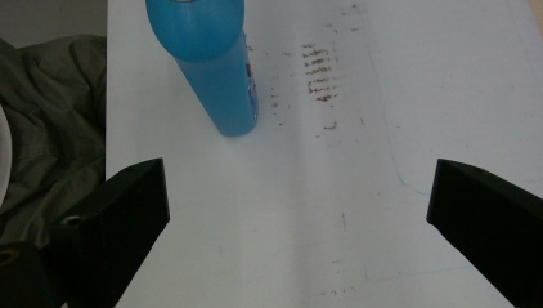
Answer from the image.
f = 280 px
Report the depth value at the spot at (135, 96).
Approximately 30.8 centimeters
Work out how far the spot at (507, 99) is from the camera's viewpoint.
Approximately 30.7 centimeters
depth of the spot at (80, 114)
Approximately 39.2 centimeters
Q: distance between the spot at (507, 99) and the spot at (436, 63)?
Approximately 8.5 centimeters
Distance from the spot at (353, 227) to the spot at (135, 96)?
Approximately 27.1 centimeters
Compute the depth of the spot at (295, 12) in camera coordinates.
Approximately 33.0 centimeters
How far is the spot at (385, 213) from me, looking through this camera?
Approximately 28.1 centimeters
